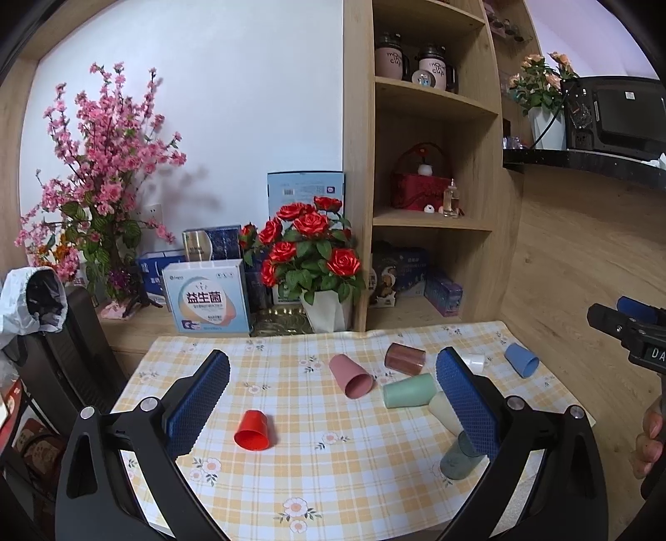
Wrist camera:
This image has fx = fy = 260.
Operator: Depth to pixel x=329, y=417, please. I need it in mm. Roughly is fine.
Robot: 492 mm.
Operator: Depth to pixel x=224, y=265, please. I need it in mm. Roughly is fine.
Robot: 747 mm.
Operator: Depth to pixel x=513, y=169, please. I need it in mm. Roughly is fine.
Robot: 625 mm.
